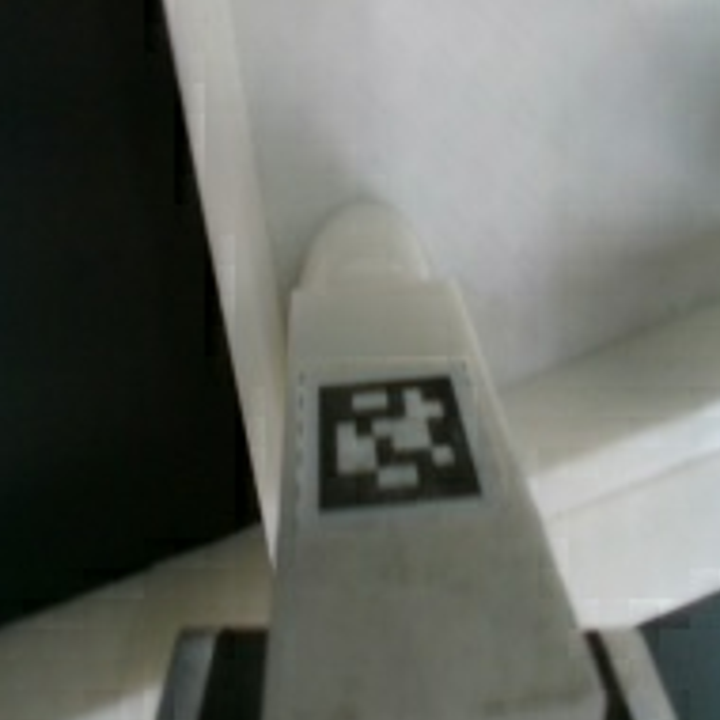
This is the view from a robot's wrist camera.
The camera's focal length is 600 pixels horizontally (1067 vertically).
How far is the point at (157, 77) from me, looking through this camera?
Its depth is about 13.2 centimeters.

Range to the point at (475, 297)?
The depth is 14.6 centimeters.

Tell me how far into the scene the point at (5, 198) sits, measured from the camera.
I'd say 13.5 centimeters.

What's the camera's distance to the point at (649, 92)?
Close to 13.8 centimeters.

